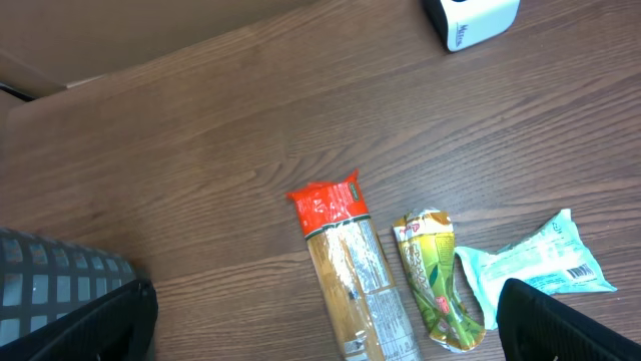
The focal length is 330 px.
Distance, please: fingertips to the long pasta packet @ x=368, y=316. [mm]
267 mm

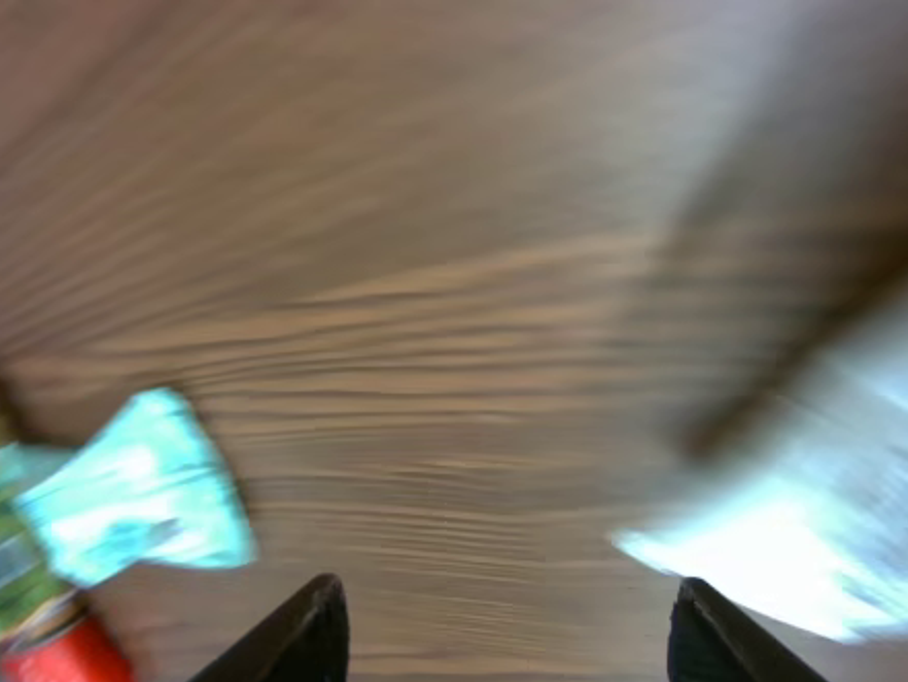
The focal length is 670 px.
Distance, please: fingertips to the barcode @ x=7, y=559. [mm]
365 mm

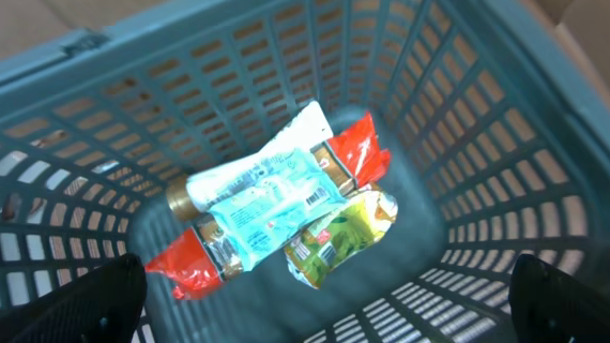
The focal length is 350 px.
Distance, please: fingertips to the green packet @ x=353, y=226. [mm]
297 mm

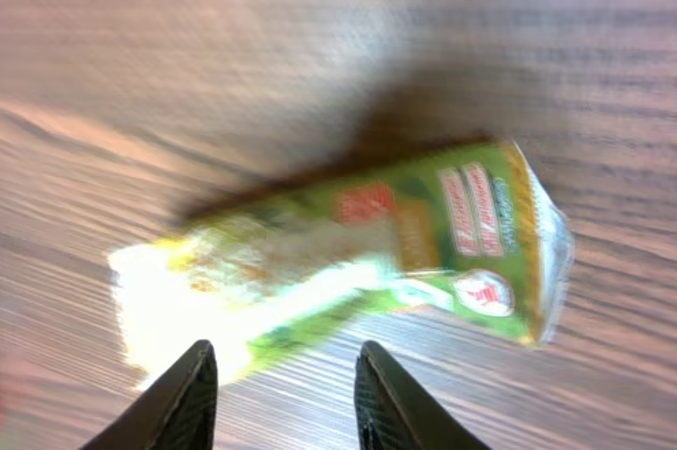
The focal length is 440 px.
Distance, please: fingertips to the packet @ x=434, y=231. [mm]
60 mm

